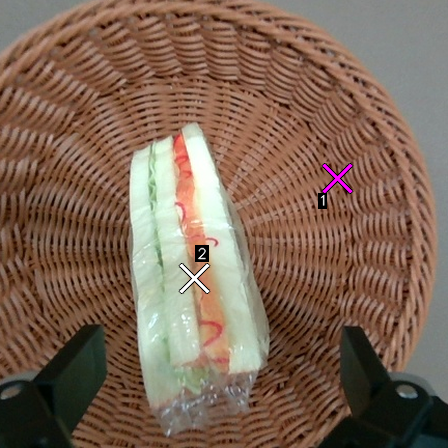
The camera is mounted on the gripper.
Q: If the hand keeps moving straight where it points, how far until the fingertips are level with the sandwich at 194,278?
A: 15 mm.
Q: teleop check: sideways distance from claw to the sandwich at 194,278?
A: Left by 14 mm.
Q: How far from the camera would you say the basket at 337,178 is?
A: 273 mm.
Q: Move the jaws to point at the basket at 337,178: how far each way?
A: Right by 68 mm, up by 51 mm.
